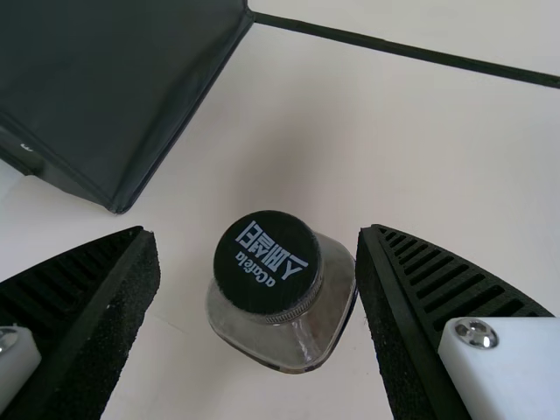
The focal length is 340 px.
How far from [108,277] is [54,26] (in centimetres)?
20.5

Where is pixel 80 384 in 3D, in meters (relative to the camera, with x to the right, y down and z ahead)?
(-0.042, 0.038, 0.070)

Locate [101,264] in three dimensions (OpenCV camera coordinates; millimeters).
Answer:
(-51, 17, 97)

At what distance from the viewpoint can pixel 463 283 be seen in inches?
3.35

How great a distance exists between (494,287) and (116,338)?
3.79 inches

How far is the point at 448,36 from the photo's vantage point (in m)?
0.373

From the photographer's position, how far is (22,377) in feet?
0.203

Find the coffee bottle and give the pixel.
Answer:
(302, 336)

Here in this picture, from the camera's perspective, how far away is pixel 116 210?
0.318 meters

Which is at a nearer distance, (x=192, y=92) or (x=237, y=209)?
(x=237, y=209)

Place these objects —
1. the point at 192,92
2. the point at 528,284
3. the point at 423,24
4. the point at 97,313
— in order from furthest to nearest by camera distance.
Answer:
the point at 423,24 > the point at 192,92 > the point at 528,284 > the point at 97,313

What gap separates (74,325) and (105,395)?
0.83 inches

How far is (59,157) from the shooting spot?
0.255 metres

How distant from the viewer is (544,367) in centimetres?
6.0

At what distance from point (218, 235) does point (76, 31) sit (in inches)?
7.20

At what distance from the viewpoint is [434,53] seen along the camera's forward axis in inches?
14.34

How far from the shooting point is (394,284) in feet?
0.299

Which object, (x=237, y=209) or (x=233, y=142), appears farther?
(x=233, y=142)
